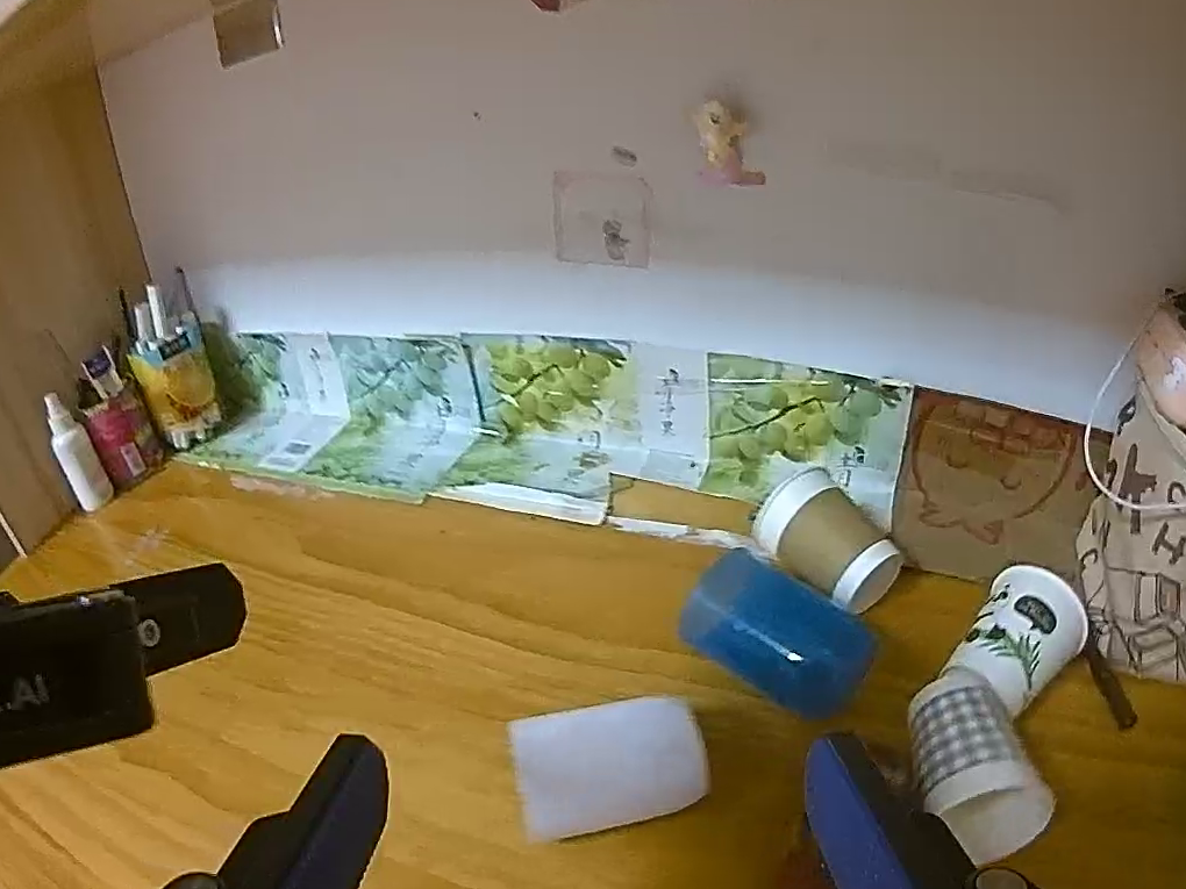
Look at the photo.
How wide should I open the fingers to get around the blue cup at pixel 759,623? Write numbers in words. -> six centimetres
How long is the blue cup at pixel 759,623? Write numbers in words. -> eleven centimetres
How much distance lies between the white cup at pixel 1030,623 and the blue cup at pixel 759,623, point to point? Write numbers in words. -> sixteen centimetres
